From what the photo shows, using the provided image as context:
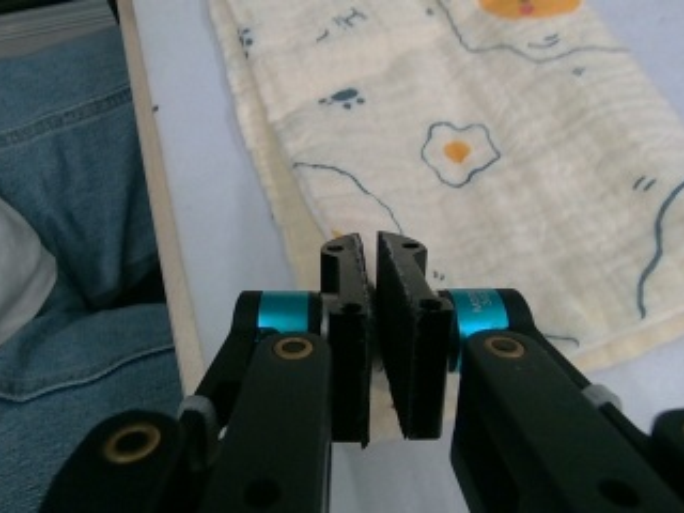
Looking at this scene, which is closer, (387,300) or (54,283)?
(387,300)

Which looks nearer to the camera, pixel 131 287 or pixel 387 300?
pixel 387 300

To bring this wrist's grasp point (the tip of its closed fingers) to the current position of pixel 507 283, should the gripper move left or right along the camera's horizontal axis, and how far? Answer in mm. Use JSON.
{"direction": "right", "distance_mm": 49}

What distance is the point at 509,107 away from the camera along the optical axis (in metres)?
0.18

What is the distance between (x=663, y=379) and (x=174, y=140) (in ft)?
0.60

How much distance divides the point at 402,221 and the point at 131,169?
0.23m

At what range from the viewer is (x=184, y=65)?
20.0 cm

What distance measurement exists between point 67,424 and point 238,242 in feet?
0.41

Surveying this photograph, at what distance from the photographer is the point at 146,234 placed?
12.59 inches

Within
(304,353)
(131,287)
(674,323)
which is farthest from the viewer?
(131,287)

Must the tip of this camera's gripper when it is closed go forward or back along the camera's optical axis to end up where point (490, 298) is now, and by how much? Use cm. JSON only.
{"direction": "back", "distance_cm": 2.7}

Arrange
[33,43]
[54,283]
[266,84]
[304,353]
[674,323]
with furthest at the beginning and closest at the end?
[33,43]
[54,283]
[266,84]
[674,323]
[304,353]

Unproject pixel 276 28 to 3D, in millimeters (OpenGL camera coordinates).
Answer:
(-30, 103, -208)

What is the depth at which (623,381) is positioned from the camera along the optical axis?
5.32 inches

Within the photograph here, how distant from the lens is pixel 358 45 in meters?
0.20

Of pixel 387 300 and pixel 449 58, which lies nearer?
pixel 387 300

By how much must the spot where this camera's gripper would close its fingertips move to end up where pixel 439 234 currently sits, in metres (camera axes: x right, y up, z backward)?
(0.029, 0.014, -0.045)

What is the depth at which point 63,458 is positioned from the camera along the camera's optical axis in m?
0.19

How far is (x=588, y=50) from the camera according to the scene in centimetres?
19.2

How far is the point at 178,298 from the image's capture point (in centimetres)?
15.0

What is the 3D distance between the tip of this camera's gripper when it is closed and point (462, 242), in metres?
0.06

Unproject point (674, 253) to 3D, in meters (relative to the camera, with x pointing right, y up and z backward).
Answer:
(0.106, 0.001, -0.153)

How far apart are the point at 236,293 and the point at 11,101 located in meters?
0.26

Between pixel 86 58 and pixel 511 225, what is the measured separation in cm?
31.1

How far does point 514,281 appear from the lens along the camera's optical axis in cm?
14.9

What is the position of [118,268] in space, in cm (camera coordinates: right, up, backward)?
(-15.5, -0.8, -31.4)

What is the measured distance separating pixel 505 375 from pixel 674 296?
0.376 ft
